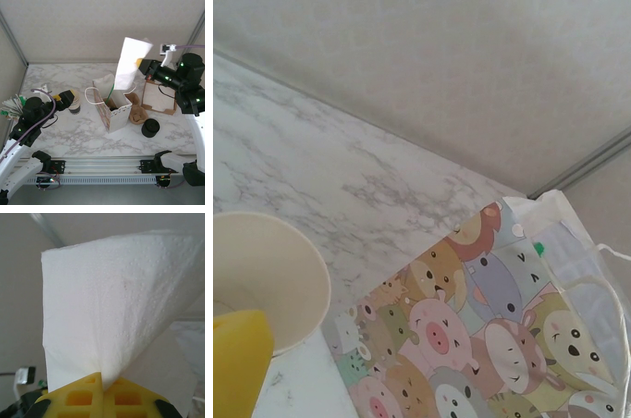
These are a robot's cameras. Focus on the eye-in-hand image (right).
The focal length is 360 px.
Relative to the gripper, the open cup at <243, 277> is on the left.
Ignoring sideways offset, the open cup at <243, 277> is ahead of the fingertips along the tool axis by 0.128 m.
